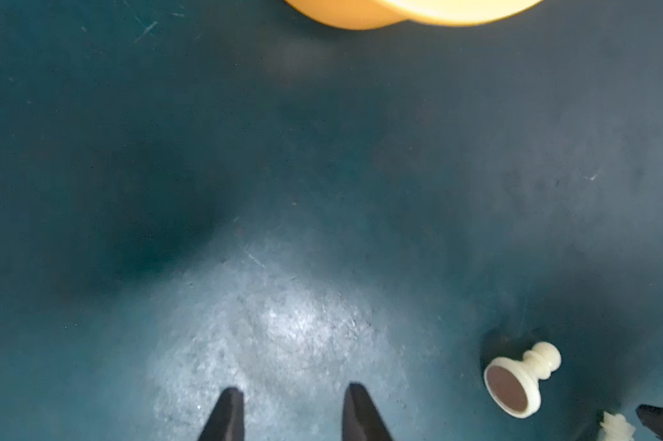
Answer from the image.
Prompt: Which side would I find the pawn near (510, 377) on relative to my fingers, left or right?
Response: right

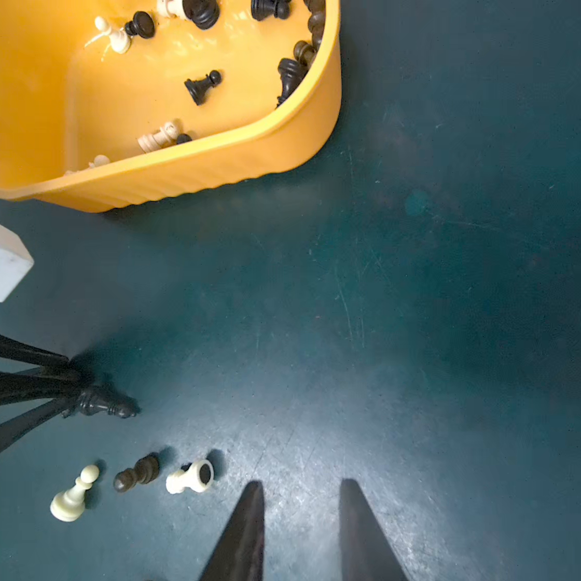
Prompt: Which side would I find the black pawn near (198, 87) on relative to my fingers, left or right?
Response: left

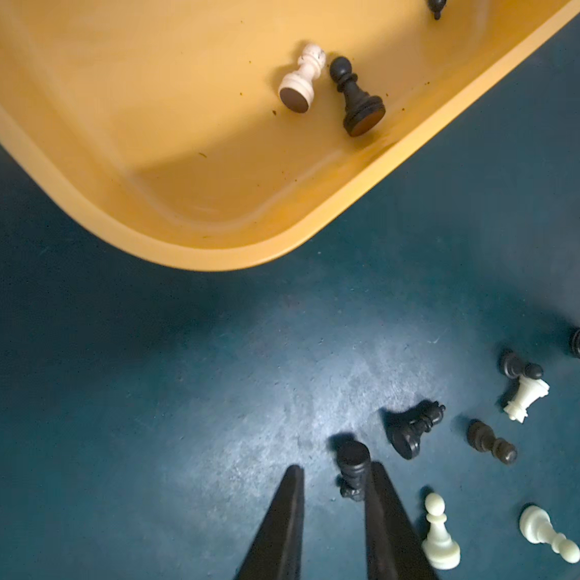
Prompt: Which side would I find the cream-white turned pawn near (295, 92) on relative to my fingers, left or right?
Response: left

